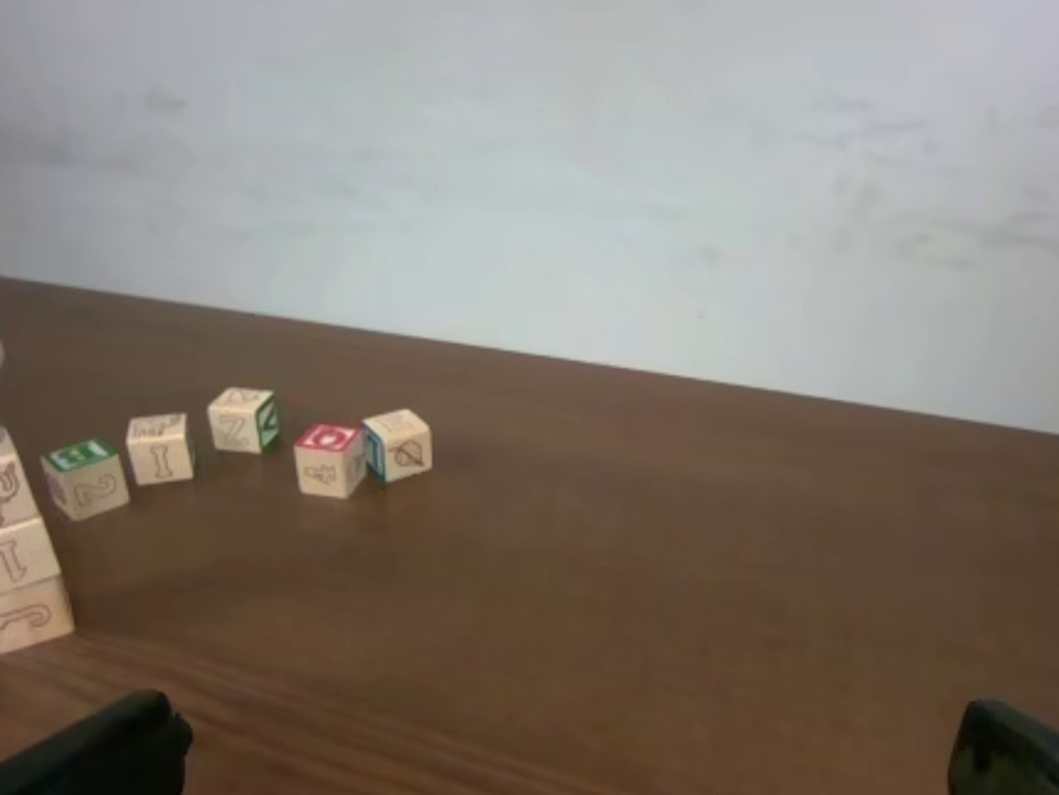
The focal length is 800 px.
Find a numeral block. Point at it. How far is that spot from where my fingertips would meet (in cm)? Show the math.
Where the fingertips would meet: at (561, 735), depth ≈ 9.5 cm
Numeral block: at (85, 472), depth ≈ 42.5 cm
Forward = object depth - fingertip depth = 42.5 - 9.5 = 33.0 cm
Right of the fingertips ≈ -25.5 cm
Down from the fingertips ≈ -1.8 cm
Distance = sqrt(forward^2 + right^2 + down^2) = sqrt(33.0^2 + (-25.5)^2 + (-1.8)^2) = 41.7 cm
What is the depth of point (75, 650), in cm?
34.5
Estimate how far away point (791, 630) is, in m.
0.377
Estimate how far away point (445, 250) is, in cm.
64.5
